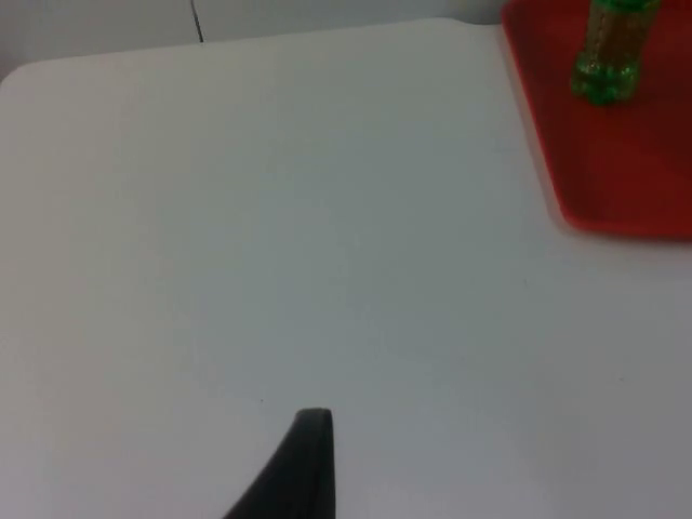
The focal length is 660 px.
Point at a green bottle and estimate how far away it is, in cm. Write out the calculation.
Location: (607, 67)
Edge pixels: (585, 40), (640, 55)
Span in pixels = √((640 − 585)² + (55 − 40)²) = 57 px
Physical span ≈ 5.0 cm
Distance = focal length × physical span / span in pixels = 660 × 5.0 / 57 = 57.9 cm
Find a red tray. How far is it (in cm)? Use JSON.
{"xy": [619, 161], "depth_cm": 57.4}
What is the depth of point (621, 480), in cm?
39.7
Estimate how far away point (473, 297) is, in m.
0.489
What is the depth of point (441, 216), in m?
0.544
